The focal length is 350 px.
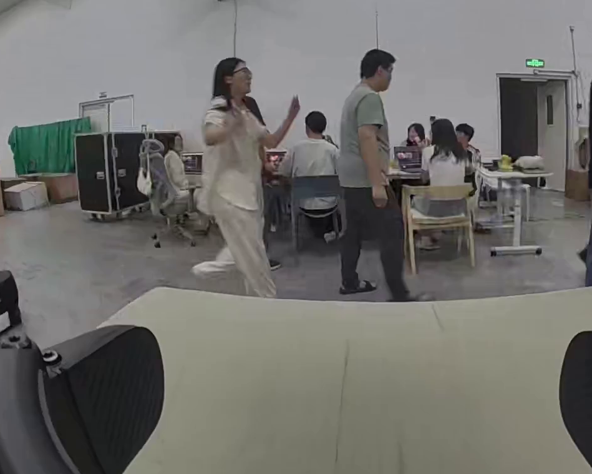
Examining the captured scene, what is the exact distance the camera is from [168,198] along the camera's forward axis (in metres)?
3.764

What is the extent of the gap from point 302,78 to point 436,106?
235.2cm

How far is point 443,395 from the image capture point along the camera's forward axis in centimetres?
78.3

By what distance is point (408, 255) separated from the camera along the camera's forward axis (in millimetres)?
3129

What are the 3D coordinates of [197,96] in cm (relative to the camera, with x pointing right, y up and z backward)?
(-193.5, 252.8, -620.7)

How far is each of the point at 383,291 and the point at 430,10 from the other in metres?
5.005

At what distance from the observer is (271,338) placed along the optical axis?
45.20 inches

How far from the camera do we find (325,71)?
5.534 metres

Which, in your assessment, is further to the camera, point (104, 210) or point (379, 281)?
point (104, 210)

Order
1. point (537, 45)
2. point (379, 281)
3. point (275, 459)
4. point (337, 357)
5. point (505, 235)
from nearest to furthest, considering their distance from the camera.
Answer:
1. point (275, 459)
2. point (337, 357)
3. point (379, 281)
4. point (505, 235)
5. point (537, 45)

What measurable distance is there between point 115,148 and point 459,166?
181.97 inches

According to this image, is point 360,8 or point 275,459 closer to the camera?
point 275,459

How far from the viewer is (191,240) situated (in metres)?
3.951

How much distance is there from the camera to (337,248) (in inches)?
143.23

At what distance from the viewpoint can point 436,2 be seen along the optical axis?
4.719 metres

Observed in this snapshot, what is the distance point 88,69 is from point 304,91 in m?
5.148

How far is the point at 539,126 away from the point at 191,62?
6963 mm

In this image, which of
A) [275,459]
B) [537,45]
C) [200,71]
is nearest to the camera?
[275,459]

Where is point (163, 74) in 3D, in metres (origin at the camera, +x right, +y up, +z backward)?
(-2.730, 3.015, -6.257)

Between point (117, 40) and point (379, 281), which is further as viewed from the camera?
point (117, 40)

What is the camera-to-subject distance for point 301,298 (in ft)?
8.354

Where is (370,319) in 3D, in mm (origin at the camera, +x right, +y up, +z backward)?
(248, -293, -1213)

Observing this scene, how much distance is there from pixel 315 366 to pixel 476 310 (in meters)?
0.604
